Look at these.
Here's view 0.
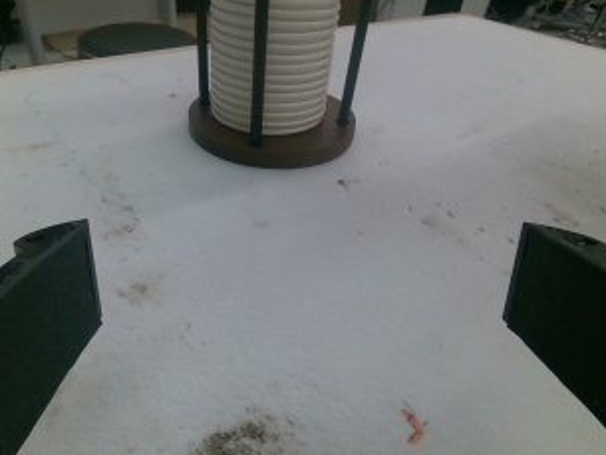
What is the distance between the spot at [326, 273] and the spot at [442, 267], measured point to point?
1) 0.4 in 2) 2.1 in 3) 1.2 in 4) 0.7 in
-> 2
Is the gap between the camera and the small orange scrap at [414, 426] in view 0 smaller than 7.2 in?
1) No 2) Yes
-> 2
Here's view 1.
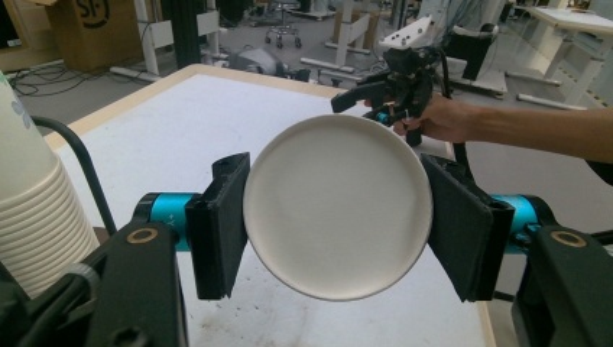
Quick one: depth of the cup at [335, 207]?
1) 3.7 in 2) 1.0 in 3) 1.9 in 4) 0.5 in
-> 1
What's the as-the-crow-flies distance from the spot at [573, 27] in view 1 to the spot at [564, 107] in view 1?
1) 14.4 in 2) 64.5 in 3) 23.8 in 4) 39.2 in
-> 3
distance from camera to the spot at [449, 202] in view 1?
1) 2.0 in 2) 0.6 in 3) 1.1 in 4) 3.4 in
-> 4
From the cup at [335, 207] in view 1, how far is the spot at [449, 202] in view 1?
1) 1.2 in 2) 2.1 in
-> 1
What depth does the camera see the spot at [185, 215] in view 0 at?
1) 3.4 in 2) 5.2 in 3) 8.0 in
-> 3
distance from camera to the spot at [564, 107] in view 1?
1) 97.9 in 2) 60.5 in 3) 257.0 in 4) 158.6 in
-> 1
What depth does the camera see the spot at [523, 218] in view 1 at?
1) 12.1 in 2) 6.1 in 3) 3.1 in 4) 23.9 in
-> 3
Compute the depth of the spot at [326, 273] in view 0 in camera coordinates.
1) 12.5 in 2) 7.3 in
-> 2
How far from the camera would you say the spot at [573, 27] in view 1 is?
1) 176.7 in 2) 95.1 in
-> 2
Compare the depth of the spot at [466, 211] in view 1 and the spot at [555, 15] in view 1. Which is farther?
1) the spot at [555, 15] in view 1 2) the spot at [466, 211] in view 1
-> 1
